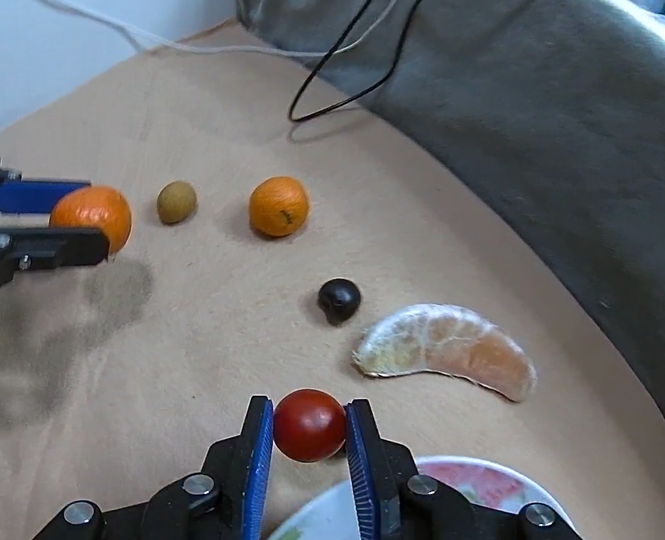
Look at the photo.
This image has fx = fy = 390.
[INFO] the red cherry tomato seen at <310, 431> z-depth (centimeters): 11.4
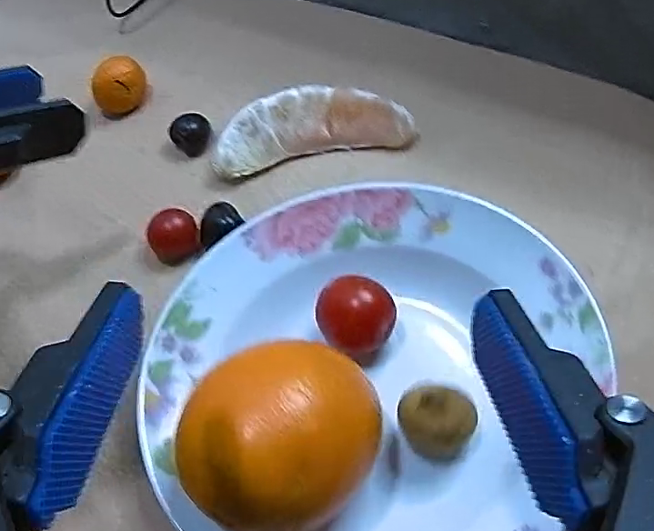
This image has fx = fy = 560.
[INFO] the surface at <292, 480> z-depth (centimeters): 15.4
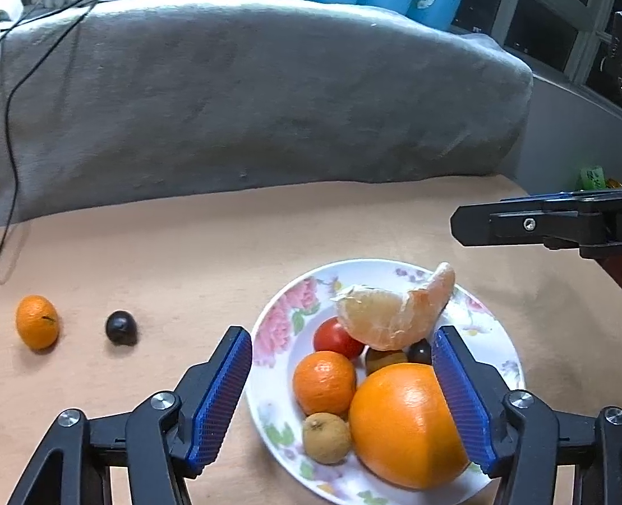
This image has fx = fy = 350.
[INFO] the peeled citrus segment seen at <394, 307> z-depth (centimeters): 19.3
